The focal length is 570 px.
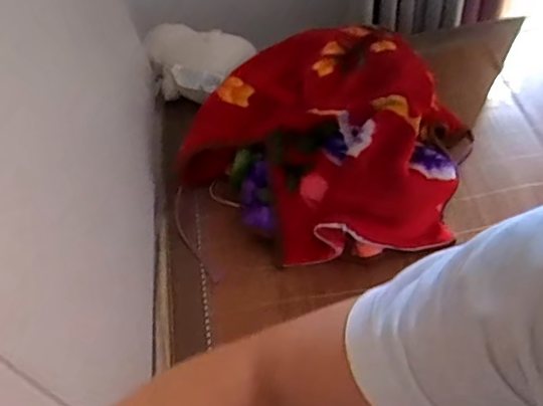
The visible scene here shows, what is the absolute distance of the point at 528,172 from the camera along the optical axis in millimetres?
901

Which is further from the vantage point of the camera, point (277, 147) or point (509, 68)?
point (509, 68)

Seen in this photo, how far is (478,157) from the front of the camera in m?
0.93

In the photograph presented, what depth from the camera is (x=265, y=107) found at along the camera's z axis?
0.93m

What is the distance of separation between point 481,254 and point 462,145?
714mm

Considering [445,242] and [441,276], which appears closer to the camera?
[441,276]

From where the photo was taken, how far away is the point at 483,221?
0.85 m

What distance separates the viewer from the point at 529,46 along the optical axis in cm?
110.0

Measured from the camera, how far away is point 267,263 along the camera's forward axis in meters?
0.84

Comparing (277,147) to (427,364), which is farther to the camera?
(277,147)

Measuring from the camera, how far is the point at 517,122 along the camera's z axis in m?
0.97

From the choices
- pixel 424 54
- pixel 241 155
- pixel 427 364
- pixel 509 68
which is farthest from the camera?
pixel 424 54

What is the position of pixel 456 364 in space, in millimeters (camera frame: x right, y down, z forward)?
(83, 73, 256)

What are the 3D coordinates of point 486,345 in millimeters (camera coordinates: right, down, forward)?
(94, 62, 248)

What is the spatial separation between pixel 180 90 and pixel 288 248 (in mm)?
411

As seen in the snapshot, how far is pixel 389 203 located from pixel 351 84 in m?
0.24

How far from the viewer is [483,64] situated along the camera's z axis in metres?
1.23

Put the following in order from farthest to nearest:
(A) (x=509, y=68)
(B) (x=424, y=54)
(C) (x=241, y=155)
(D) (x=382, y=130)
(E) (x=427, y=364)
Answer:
(B) (x=424, y=54)
(A) (x=509, y=68)
(C) (x=241, y=155)
(D) (x=382, y=130)
(E) (x=427, y=364)

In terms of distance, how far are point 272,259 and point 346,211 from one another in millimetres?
136

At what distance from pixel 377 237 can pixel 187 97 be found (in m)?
0.47

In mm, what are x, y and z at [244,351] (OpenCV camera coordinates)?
(-16, 88, 336)

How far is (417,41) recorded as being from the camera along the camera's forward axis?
1.10 meters

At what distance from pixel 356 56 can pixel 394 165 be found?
256 mm
